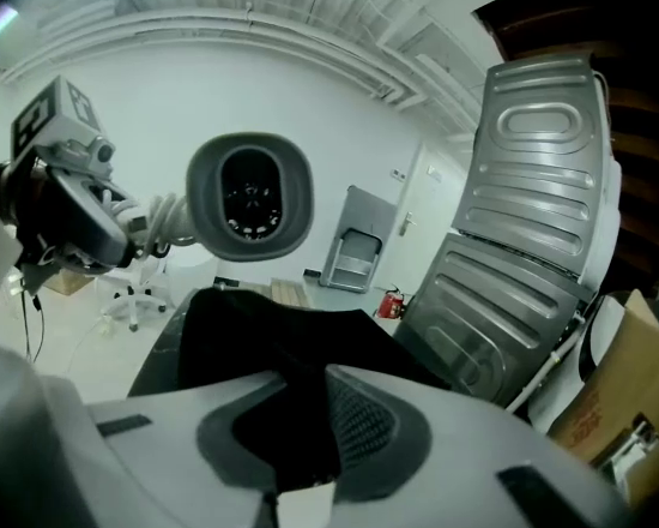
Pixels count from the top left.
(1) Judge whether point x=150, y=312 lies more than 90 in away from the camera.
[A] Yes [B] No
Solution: [B]
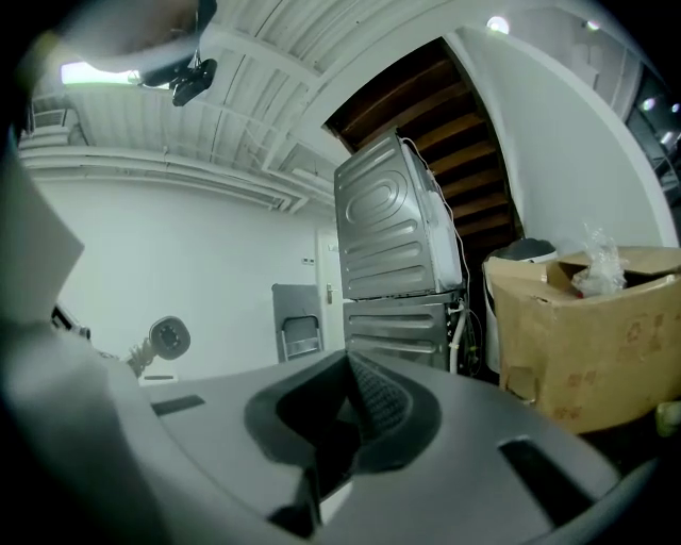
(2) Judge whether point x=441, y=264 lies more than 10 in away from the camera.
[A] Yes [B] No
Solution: [A]
